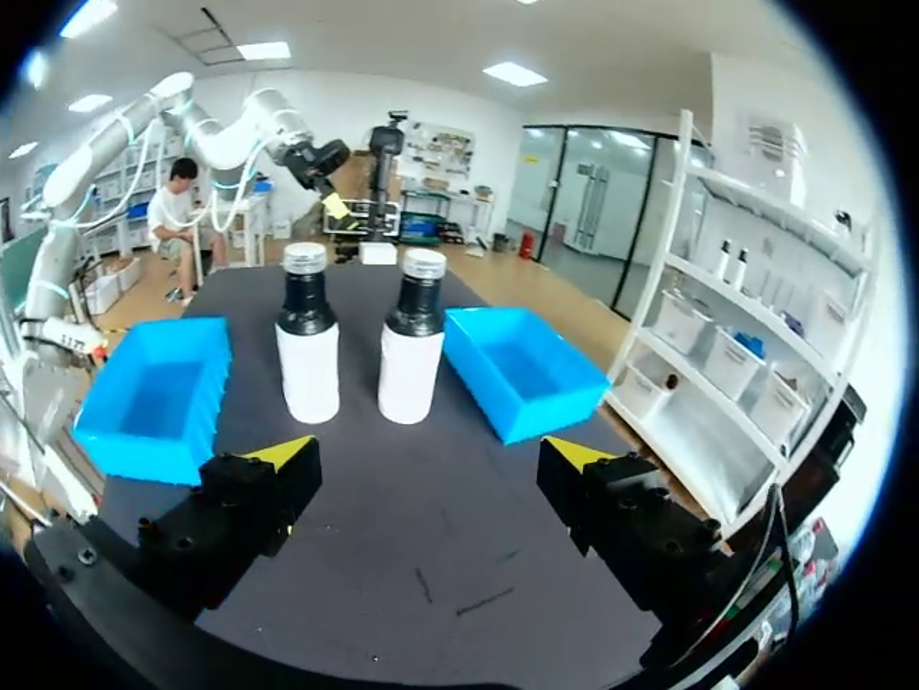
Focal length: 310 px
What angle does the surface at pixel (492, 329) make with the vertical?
approximately 7°
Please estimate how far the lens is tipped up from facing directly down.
approximately 59°
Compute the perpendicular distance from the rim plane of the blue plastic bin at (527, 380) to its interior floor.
approximately 6.9 cm
